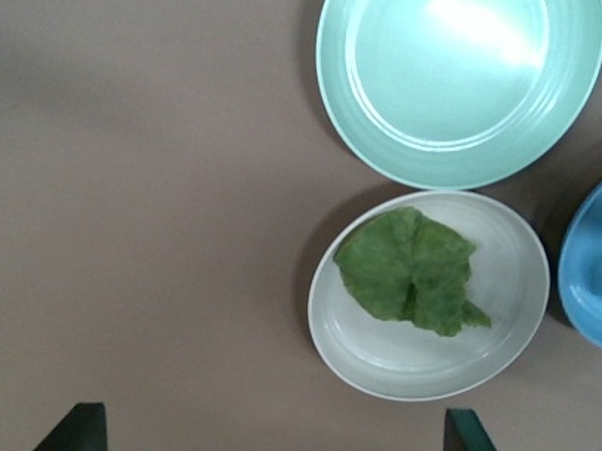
Comparing how far the spot at pixel (472,3) and the spot at pixel (194,425) are from the camera, the farther is the spot at pixel (194,425).
By my estimate, the spot at pixel (95,380) is 49.6 centimetres from the camera.
The spot at pixel (380,224) and the spot at pixel (472,3) are 16.8 centimetres apart.
Between the spot at pixel (499,184) and the spot at pixel (354,3), the nearer to the camera turns out to be the spot at pixel (354,3).
